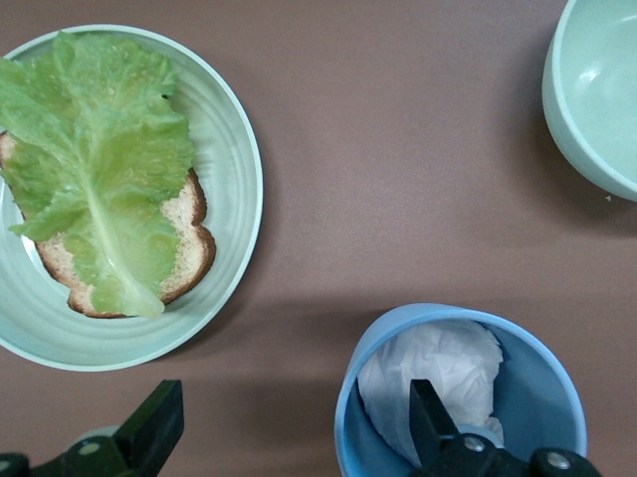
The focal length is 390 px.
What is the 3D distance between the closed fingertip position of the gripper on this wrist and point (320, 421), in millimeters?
77

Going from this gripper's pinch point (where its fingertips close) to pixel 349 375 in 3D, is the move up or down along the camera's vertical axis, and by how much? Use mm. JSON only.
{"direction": "up", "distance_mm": 19}

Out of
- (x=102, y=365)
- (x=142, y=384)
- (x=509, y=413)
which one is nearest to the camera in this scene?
(x=509, y=413)

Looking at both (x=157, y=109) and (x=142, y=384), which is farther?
(x=142, y=384)

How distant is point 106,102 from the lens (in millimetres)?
214

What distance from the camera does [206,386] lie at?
23.4cm

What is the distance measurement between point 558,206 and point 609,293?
0.186ft

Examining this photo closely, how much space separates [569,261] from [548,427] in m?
0.116

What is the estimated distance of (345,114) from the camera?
0.772ft

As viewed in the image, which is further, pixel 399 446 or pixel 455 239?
pixel 455 239

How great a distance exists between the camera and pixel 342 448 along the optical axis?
0.126m

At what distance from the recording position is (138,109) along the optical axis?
0.206 m

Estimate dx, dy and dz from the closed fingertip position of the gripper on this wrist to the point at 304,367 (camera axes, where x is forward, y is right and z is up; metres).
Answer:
(0.065, 0.000, -0.012)

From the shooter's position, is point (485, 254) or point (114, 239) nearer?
point (114, 239)

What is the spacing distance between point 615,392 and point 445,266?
4.57 inches

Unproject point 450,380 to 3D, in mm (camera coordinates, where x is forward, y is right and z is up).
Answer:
(176, 59, -63)

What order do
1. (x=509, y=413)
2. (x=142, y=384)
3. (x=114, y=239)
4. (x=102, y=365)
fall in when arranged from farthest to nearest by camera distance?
(x=142, y=384)
(x=102, y=365)
(x=114, y=239)
(x=509, y=413)

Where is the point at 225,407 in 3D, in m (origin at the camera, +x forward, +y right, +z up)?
(0.232, -0.058, -0.100)

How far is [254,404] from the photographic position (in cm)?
23.1

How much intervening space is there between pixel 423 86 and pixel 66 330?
0.853ft

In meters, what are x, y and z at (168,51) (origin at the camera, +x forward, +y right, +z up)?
(0.219, -0.088, 0.110)

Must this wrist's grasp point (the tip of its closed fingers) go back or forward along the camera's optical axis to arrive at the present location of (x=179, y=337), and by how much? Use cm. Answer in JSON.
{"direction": "forward", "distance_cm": 4.5}

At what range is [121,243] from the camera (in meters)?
0.195

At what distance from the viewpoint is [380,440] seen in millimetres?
176

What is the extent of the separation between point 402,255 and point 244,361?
0.375ft

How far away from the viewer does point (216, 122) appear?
0.760 ft

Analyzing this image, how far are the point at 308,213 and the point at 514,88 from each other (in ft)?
0.468
